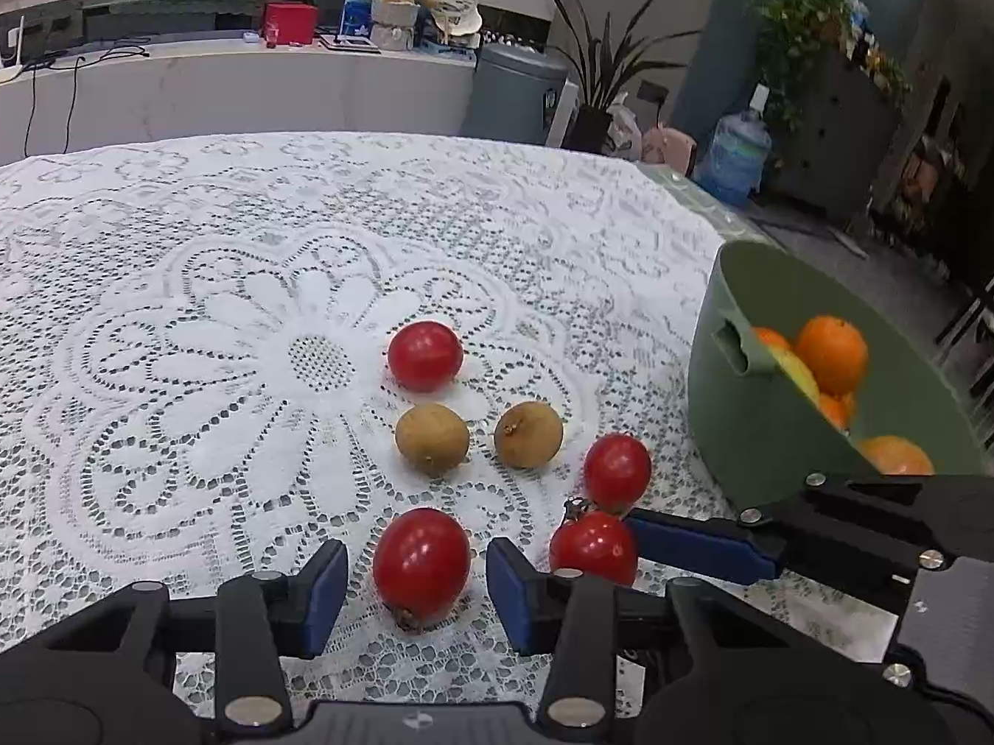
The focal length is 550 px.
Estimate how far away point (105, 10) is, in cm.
106.2
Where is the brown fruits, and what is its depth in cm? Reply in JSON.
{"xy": [433, 438], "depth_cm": 19.7}
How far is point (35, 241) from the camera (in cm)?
27.3
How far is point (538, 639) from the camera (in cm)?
10.0
